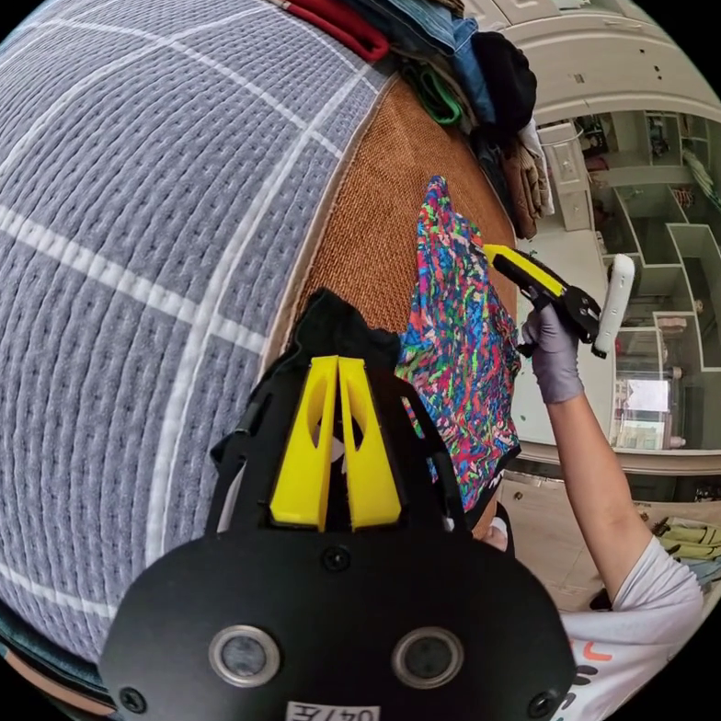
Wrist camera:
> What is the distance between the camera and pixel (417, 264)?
45.2 cm.
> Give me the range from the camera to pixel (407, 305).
42.2 cm.
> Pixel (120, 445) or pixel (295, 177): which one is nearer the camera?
Pixel (120, 445).
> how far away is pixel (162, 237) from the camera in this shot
16.6 cm.
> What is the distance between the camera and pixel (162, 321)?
17.3 cm.
